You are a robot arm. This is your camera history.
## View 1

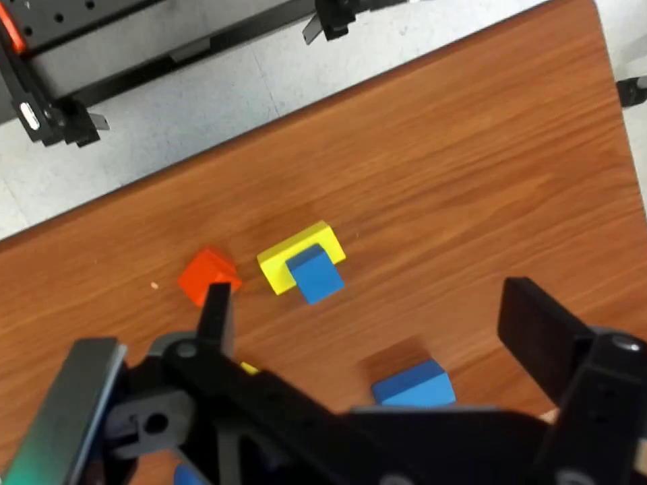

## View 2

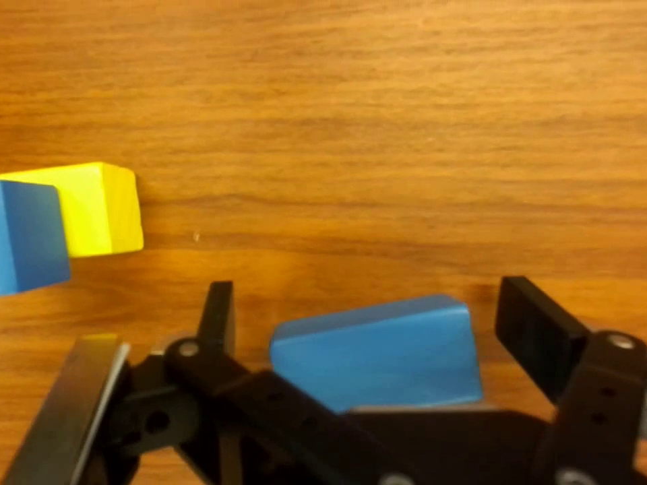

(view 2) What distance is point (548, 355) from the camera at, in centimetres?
The camera is 13.7cm from point (548, 355).
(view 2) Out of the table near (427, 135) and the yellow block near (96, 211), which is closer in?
That would be the yellow block.
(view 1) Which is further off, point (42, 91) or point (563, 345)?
Point (42, 91) is more distant.
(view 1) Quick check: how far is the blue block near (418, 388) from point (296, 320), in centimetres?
Straight line: 11.9cm.
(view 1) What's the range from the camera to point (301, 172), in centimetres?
Approximately 39.0cm.
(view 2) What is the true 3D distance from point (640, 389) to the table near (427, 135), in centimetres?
Somewhere around 10.8cm.
